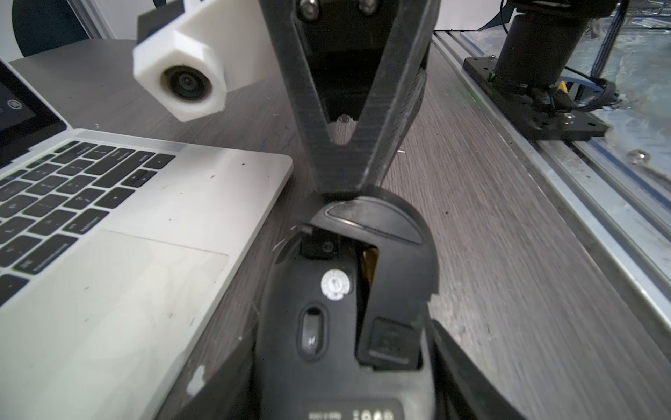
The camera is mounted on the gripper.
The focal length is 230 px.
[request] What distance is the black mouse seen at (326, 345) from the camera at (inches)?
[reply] about 2.7 in
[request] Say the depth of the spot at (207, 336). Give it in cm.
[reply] about 10.2 cm
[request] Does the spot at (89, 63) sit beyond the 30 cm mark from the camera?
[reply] yes
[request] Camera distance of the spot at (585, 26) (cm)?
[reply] about 21.9 cm
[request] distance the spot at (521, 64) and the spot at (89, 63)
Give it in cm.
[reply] about 60.0 cm
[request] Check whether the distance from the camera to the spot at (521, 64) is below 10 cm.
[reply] no
